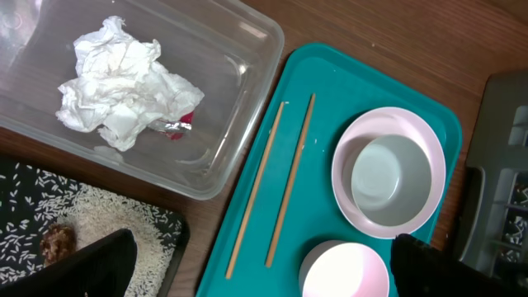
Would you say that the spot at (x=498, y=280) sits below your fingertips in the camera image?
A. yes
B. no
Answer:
A
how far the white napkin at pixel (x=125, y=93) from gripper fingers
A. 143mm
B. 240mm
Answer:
B
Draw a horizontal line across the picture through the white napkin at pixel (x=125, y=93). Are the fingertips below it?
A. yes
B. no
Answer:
A
